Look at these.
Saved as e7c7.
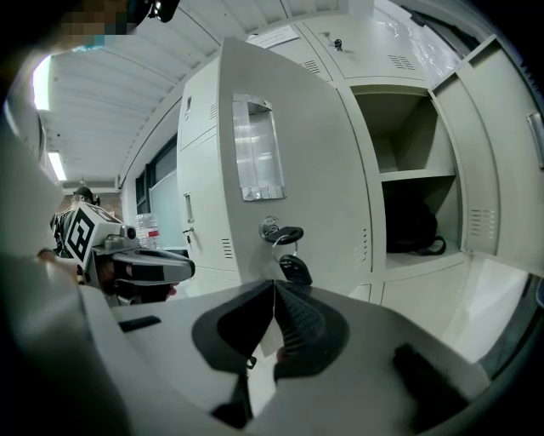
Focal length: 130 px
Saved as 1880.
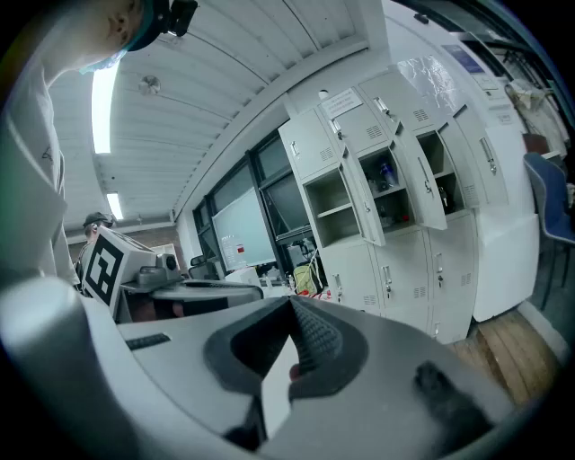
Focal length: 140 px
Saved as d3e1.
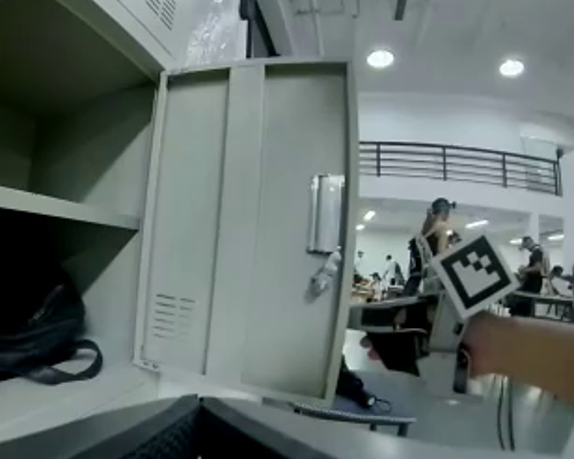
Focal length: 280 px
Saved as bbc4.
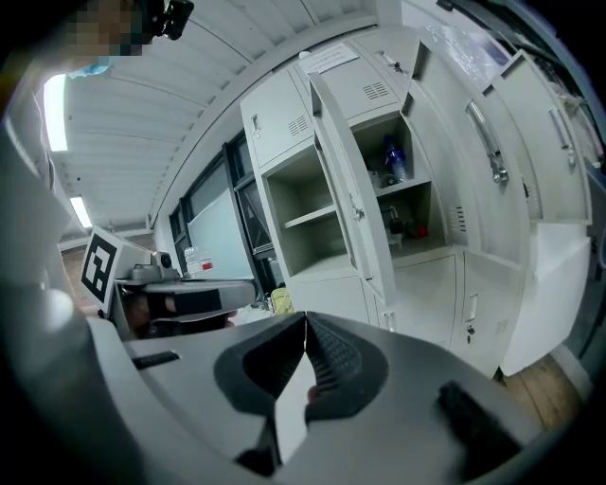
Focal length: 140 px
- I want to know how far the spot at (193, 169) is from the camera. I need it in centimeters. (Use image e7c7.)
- About 38.6 centimetres
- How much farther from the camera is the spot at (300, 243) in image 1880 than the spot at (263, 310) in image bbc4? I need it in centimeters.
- 42.5 centimetres
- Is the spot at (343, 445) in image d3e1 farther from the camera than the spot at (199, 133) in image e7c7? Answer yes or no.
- No
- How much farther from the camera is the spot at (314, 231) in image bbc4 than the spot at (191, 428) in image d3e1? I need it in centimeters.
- 80.5 centimetres
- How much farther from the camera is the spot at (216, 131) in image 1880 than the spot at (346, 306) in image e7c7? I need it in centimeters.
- 179.8 centimetres
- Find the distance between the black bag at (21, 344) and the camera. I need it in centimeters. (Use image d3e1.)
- About 20.4 centimetres
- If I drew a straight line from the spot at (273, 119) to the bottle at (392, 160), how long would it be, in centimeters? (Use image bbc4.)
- About 52.9 centimetres
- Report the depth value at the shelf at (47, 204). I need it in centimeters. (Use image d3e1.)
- About 19.0 centimetres
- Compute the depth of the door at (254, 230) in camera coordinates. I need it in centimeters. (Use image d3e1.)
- About 36.7 centimetres
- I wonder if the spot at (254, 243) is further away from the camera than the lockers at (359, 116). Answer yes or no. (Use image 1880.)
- Yes
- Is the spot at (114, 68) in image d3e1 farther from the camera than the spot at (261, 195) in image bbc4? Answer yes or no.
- No
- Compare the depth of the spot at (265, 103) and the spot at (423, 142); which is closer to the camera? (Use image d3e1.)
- The spot at (265, 103)
